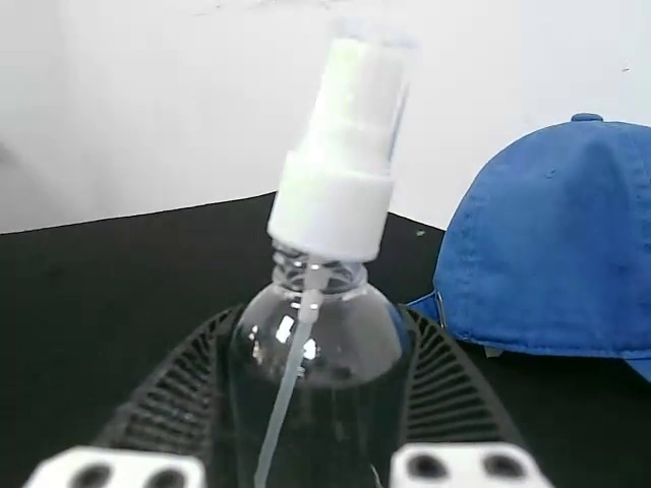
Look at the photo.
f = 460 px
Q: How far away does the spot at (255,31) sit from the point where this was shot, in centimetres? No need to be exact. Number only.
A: 57
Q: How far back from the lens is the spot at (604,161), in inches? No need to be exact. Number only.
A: 9
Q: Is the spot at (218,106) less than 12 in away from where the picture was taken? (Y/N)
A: N
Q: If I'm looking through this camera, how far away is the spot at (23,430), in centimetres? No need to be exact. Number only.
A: 17
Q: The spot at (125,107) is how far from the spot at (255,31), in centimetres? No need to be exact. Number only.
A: 40
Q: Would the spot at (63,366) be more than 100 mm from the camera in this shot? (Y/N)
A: Y
